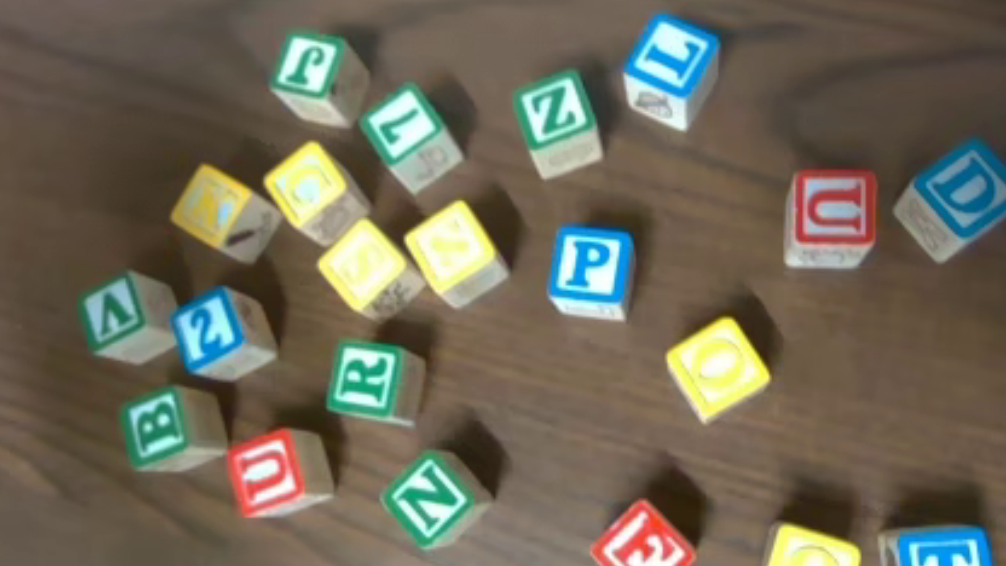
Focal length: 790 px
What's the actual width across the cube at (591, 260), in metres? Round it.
0.03 metres.

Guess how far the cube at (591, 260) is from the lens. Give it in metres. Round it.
0.31 metres.

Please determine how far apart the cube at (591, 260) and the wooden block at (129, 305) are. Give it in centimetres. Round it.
21 centimetres.

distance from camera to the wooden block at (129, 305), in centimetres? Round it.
35 centimetres.

